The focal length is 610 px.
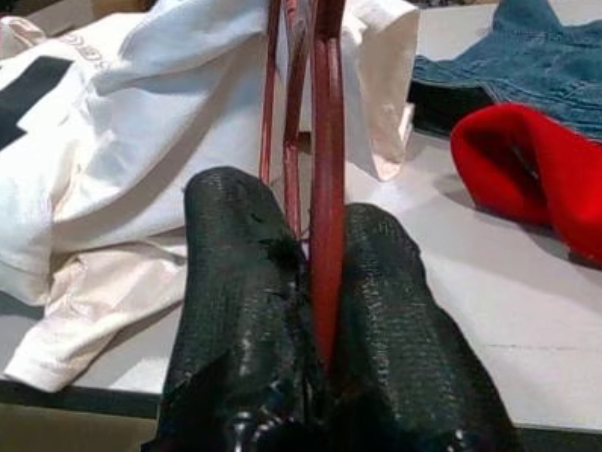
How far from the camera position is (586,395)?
0.803 feet

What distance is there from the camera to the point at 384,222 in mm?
81

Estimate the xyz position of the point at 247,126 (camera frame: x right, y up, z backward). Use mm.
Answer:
(-26, 49, -294)

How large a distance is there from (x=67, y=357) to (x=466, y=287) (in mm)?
186

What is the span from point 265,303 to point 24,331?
278 mm

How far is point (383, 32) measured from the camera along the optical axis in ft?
0.77

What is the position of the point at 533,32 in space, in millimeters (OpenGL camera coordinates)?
(221, 185, -587)

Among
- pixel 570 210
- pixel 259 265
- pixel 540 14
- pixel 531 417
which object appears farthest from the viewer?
pixel 540 14

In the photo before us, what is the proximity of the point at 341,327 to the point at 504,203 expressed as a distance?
0.974ft

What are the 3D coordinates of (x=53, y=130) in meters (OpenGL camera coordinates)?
(-0.140, 0.053, -0.333)

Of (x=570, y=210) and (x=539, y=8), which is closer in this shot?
(x=570, y=210)

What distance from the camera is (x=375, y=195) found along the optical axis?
0.38m

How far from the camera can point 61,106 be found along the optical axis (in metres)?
0.36

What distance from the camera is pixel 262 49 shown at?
10.38 inches

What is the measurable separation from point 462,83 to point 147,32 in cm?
24.1

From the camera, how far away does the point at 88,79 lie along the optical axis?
385 mm

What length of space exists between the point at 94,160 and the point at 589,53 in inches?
14.47

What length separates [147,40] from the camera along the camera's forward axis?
26.4 cm

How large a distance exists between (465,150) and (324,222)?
0.972 feet

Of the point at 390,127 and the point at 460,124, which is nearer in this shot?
the point at 390,127

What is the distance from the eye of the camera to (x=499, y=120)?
337 millimetres

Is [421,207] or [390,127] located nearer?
[390,127]

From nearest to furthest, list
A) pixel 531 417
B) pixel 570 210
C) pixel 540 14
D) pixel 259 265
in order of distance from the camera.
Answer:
pixel 259 265
pixel 531 417
pixel 570 210
pixel 540 14
